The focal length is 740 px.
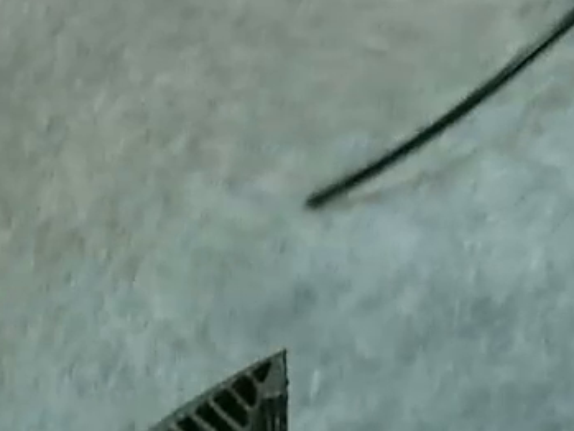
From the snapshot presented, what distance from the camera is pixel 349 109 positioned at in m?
0.262

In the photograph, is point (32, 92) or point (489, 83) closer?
point (489, 83)

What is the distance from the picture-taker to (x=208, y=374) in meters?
0.229

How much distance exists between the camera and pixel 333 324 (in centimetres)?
22.0

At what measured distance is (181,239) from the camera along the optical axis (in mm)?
262

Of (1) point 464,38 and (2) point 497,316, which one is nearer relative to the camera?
(2) point 497,316

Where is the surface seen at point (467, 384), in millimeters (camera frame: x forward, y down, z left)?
(194, 45, -48)

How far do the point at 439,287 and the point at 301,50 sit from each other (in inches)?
4.68

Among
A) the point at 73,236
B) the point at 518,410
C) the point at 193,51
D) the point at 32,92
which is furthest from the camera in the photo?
the point at 32,92

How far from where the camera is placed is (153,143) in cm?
29.4

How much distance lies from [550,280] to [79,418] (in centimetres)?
15.3

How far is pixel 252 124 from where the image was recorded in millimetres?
278

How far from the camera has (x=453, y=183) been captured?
0.228 metres

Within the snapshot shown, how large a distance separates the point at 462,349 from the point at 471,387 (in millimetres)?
11

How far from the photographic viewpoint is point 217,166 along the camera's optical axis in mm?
274

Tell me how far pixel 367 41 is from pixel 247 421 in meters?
0.193

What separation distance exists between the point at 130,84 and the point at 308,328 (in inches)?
5.89

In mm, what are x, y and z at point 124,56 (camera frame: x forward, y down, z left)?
(331, -68, 70)

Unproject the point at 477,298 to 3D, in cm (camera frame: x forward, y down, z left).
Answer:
(20.5, 2.3, -5.3)

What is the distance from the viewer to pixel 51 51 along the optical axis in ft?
1.168

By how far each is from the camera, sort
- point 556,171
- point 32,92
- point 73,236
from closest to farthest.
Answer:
point 556,171, point 73,236, point 32,92

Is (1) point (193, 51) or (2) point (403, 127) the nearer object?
(2) point (403, 127)

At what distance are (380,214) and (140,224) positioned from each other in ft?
0.304
